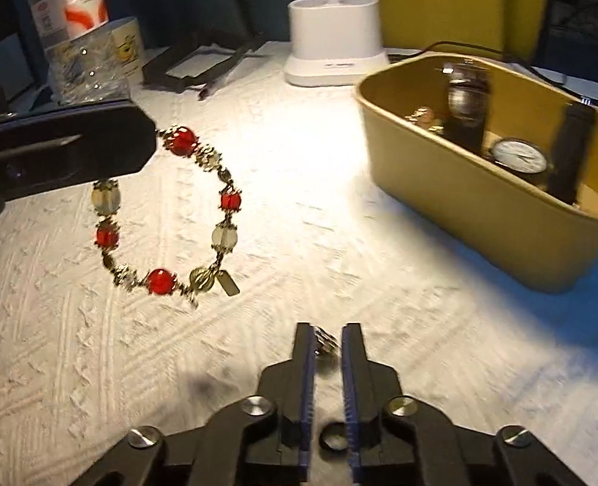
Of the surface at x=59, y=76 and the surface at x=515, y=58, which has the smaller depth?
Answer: The surface at x=59, y=76.
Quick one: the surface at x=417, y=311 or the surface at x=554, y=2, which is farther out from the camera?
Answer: The surface at x=554, y=2.
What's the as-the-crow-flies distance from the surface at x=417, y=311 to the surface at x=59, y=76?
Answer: 342 millimeters.
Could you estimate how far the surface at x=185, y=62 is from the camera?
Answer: 427 millimeters.
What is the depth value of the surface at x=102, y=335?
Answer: 163 millimeters.
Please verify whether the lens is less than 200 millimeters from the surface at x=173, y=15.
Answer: No.
